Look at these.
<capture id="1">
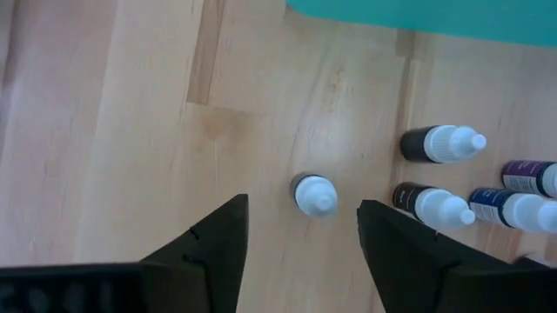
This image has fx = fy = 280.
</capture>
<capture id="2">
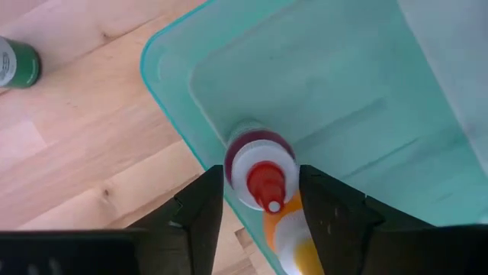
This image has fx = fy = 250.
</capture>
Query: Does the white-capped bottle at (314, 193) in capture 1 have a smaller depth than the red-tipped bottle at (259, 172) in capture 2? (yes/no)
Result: No.
